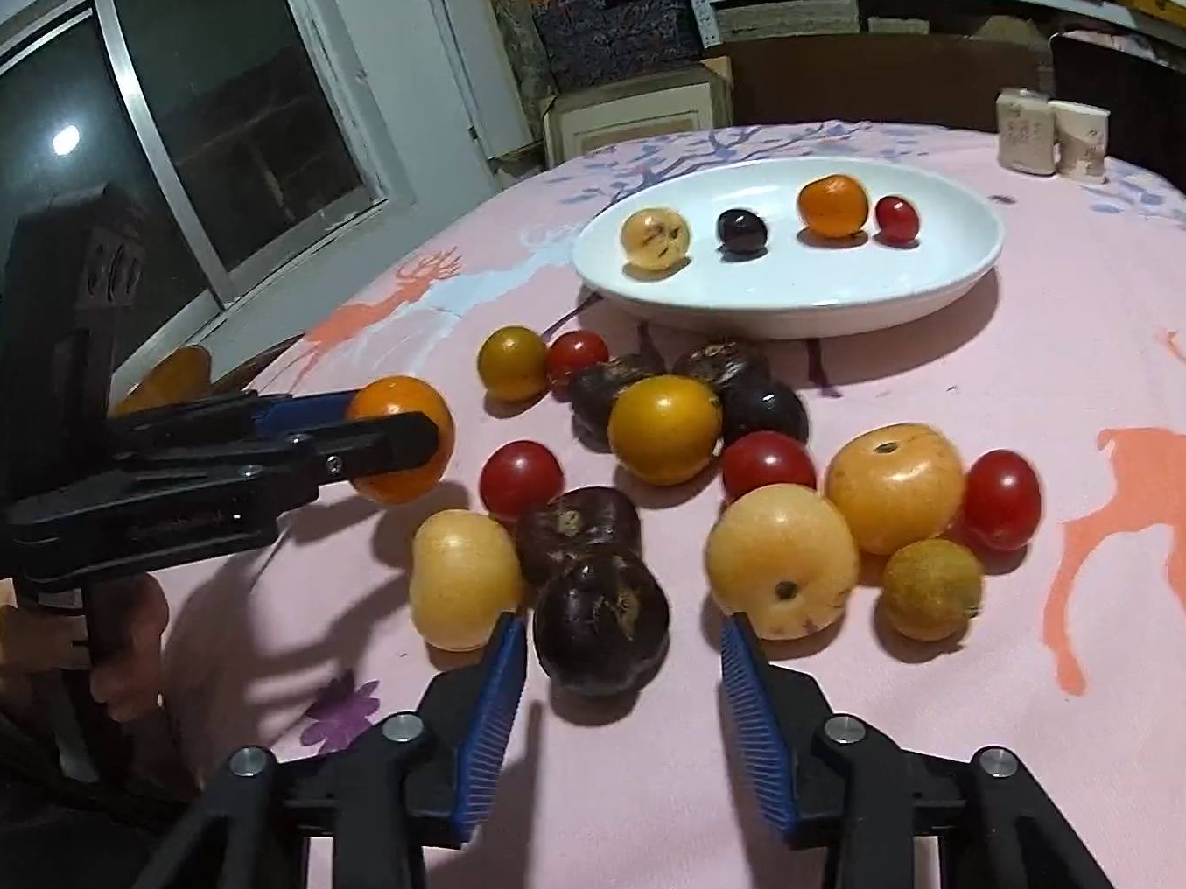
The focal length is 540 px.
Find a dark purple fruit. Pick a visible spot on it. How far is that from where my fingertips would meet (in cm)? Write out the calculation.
Where the fingertips would meet: pixel (629, 639), depth ≈ 12.9 cm
Dark purple fruit: pixel (603, 614), depth ≈ 12.3 cm
Ahead = object depth − fingertip depth = 12.3 − 12.9 = -0.6 cm
Right of the fingertips ≈ -0.6 cm
Down from the fingertips ≈ -0.8 cm
Straight-line distance = √(ahead² + right² + down²) = √((-0.6)² + (-0.6)² + (-0.8)²) = 1.2 cm
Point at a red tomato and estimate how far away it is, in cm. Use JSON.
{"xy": [1002, 507], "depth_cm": 12.5}
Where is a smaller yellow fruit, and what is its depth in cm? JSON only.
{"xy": [934, 583], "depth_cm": 11.7}
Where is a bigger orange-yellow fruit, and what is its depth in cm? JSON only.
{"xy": [394, 394], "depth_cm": 17.6}
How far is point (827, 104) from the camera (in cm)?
105.8
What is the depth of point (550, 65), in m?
1.429
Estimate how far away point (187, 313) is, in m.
0.954
